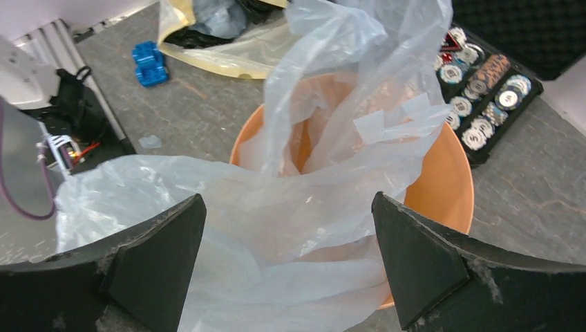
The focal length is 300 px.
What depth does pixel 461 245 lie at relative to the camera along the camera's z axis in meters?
0.084

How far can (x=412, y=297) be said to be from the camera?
103 mm

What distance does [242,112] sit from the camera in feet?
1.924

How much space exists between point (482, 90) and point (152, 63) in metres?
0.625

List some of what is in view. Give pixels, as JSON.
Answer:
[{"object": "bag", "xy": [276, 208]}]

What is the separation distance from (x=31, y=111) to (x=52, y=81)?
0.056 metres

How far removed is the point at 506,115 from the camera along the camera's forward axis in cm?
51.7

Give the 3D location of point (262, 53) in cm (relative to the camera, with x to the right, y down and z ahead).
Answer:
(-5.8, -23.0, 60.5)

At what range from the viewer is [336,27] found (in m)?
0.210

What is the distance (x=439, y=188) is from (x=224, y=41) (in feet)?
1.668

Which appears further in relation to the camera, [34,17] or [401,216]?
[34,17]

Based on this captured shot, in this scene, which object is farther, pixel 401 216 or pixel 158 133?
pixel 158 133

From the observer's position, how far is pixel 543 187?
1.714 ft

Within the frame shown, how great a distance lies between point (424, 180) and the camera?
33.5 cm

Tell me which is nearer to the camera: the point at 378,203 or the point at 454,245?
the point at 454,245

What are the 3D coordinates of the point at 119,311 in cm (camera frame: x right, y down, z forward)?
(-4.4, 3.7, 7.6)

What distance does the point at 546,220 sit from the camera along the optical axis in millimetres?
505

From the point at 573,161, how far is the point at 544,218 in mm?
128
